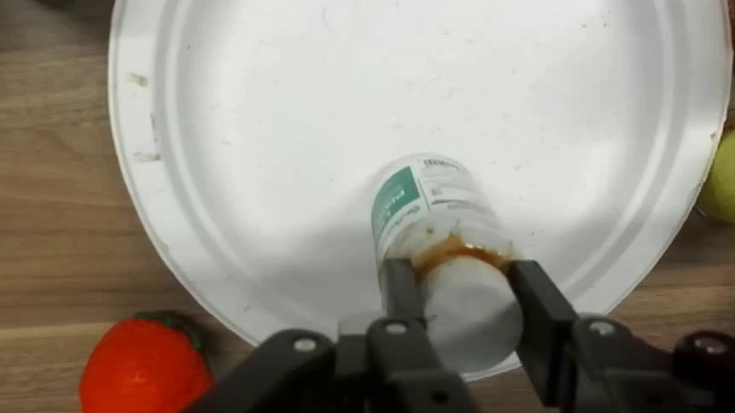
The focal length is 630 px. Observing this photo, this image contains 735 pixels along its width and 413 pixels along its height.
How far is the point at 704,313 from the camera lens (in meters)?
0.273

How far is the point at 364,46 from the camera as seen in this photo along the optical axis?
0.232 m

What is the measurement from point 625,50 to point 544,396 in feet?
0.501

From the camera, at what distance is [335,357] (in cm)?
12.4

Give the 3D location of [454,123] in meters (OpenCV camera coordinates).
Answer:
(0.033, -0.032, 0.241)

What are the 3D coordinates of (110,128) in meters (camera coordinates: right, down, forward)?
(-0.095, -0.029, 0.229)

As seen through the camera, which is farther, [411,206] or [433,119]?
[433,119]

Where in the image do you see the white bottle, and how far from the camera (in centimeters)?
[442,216], 18.2 centimeters

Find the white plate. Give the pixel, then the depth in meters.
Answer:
[417, 60], 0.235 meters

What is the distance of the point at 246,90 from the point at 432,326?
12.1cm

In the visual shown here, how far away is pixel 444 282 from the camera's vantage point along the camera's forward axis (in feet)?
0.510

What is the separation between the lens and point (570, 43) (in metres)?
0.238

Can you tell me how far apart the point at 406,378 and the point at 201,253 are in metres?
0.139

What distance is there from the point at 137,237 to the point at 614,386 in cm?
18.9

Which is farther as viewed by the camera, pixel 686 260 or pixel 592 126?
pixel 686 260

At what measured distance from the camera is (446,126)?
241 mm

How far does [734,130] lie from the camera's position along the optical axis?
23.5cm

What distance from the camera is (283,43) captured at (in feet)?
0.751

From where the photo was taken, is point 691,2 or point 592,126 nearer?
point 691,2
